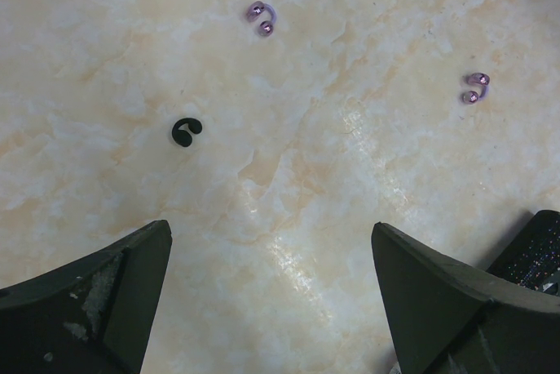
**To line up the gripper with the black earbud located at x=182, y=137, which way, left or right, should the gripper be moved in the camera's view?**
left

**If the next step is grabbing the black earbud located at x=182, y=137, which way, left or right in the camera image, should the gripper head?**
left

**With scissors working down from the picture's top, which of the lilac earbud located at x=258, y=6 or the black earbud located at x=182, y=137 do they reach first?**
the lilac earbud

